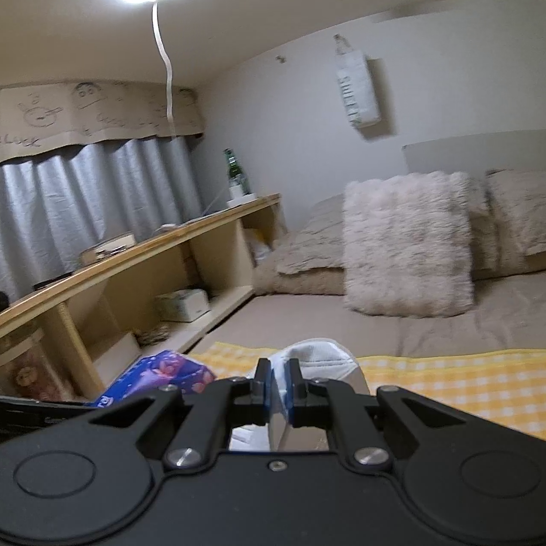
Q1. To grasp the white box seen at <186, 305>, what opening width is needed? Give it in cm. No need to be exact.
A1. 10cm

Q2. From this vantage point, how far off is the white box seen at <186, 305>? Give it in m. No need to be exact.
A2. 0.93m

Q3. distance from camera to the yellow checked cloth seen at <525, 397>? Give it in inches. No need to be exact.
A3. 15in

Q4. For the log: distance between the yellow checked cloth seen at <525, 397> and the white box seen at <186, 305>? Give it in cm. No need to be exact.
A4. 88cm

